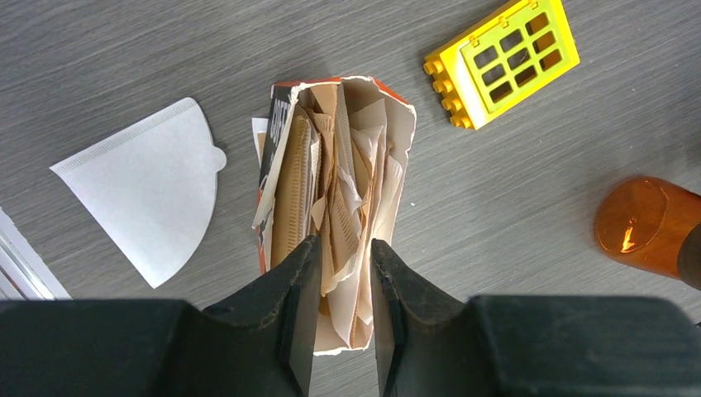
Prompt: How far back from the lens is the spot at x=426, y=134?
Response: Around 30.0 centimeters.

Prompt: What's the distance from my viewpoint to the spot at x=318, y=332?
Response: Looks like 19.4 centimeters.

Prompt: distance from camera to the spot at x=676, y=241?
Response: 28.6 centimeters from the camera.

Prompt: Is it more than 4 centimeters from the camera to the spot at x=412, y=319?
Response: yes

